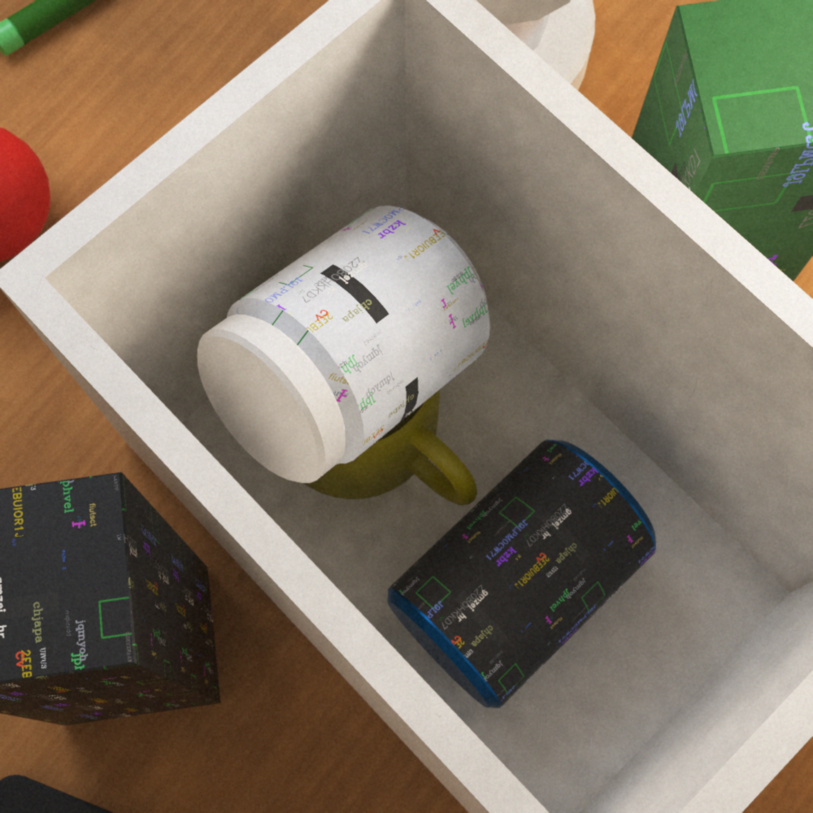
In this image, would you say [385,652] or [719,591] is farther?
[719,591]

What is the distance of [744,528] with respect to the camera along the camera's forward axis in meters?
0.615

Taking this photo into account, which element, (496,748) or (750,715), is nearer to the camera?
(750,715)

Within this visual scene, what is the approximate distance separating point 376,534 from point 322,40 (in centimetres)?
26.0

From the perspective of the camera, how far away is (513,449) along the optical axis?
2.137 feet

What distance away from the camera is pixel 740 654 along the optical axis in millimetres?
591

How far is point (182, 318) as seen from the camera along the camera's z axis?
559 mm

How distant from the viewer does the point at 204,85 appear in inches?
28.18

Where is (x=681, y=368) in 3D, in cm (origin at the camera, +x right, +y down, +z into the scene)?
(11.6, -1.6, 53.7)

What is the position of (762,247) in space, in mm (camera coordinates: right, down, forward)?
(162, -72, 581)

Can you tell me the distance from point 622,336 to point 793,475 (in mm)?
94

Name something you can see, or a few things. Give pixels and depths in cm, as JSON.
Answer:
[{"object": "box", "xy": [99, 606], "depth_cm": 43.3}]

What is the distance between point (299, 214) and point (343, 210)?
0.133 feet

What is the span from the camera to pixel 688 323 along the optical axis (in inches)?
19.71

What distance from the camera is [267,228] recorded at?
0.555 meters

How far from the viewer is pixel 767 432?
0.516 metres

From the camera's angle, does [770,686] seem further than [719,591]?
No

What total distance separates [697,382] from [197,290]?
21.6cm
